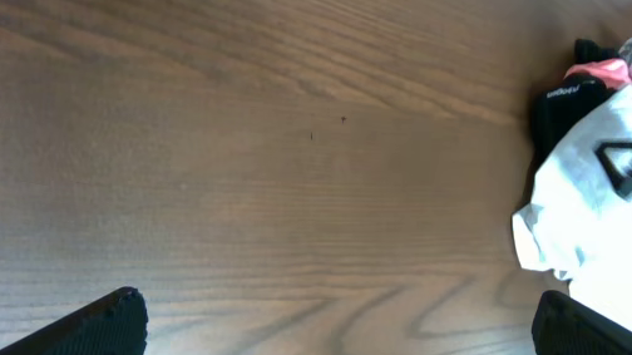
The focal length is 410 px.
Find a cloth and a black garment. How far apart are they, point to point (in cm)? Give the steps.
Cloth: at (588, 235), depth ≈ 53.5 cm
Black garment: at (563, 104), depth ≈ 52.1 cm
Difference in the image plane ≈ 17.5 cm
Depth difference = 53.5 − 52.1 = 1.4 cm
Straight-line distance = √(difference in the image plane² + depth difference²) = √(17.5² + 1.4²) = 17.6 cm
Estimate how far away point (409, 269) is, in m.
0.417
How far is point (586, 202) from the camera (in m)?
0.533
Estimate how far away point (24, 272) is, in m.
0.246
